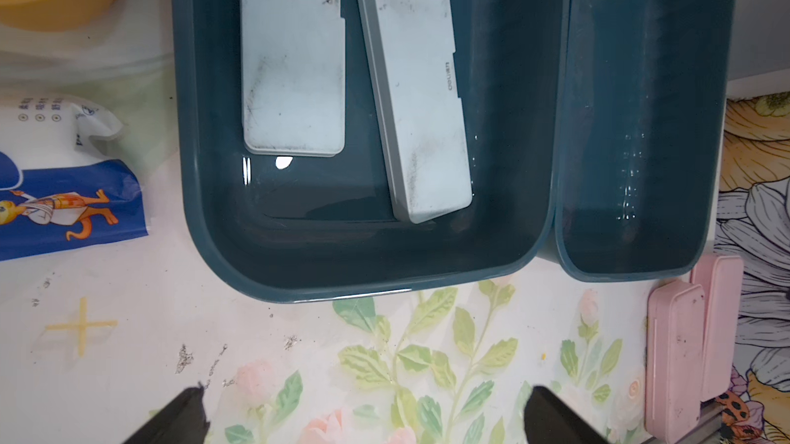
Prompt: Do we move right or left to line up with the blue printed bandage packet at (18, 190)? Answer in a sentence.
Response: I'm going with left.

Prompt: Robot self-check: advance 2 inches in gripper direction; still short of the blue printed bandage packet at (18, 190)? Reply YES or NO.
Response: YES

